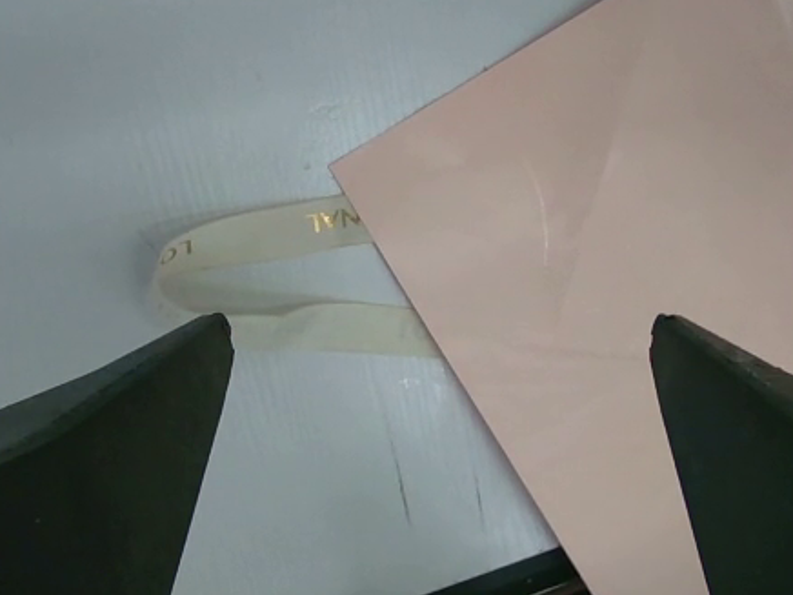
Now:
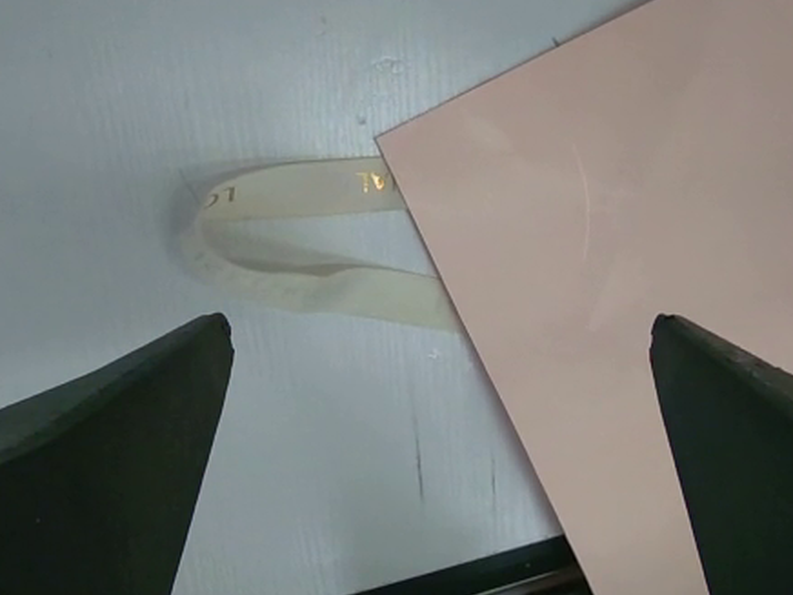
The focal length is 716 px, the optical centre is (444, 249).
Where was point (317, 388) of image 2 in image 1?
[293, 422]
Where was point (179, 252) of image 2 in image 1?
[147, 305]
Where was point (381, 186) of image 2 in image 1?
[332, 224]
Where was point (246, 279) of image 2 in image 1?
hidden
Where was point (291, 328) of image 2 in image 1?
[262, 367]
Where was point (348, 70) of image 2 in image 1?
[288, 120]
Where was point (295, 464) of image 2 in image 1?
[280, 497]
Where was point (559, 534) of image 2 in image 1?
[555, 546]
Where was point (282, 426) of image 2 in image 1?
[264, 461]
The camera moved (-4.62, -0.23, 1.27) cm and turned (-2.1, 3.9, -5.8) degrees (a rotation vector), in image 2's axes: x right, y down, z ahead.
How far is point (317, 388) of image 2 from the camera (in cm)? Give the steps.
Same point in image 1: (293, 422)
Lens distortion: small
Corrected for the turn = (293, 422) rotated by (2.1, -3.9, 5.8) degrees = (227, 379)
Parallax in x = 227 − 317 = -90 px
Pixels from centre = 227 − 444 = -217 px
Depth = (focal length × move right − pixels from centre × move ahead) / parallax = (716 × (-4.62) − (-217) × 1.27) / (-90) = (-3307.92 − (-275.59)) / (-90) = -3032.33 / (-90) = 33.7 cm
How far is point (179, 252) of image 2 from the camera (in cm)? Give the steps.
Same point in image 1: (147, 305)
Lens distortion: small
Corrected for the turn = (147, 305) rotated by (2.1, -3.9, 5.8) degrees = (86, 246)
Parallax in x = 86 − 179 = -93 px
Pixels from centre = 86 − 444 = -358 px
Depth = (focal length × move right − pixels from centre × move ahead) / parallax = (716 × (-4.62) − (-358) × 1.27) / (-93) = (-3307.92 − (-454.66)) / (-93) = -2853.26 / (-93) = 30.7 cm
